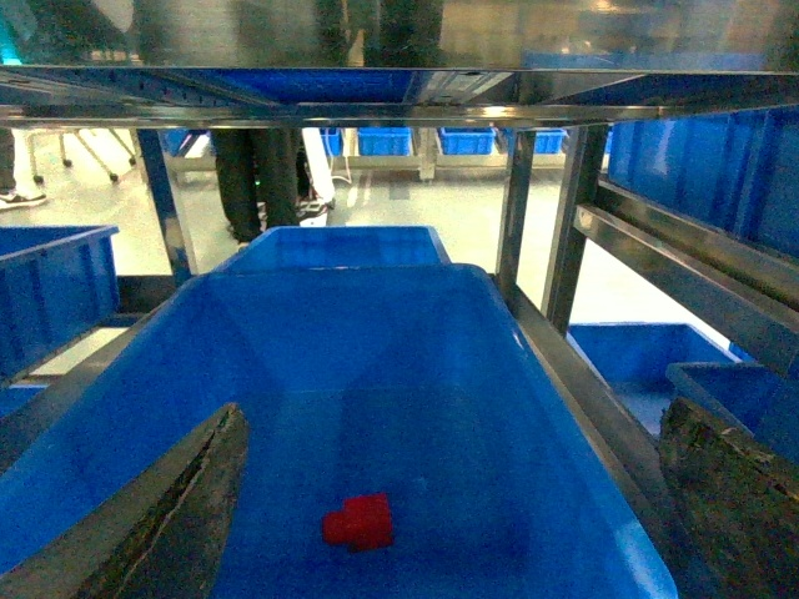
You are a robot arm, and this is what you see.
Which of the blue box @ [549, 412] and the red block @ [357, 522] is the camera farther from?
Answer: The red block
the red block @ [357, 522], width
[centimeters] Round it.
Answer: 4 cm
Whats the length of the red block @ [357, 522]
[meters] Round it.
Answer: 0.06 m
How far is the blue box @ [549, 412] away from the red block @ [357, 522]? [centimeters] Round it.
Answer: 19 cm
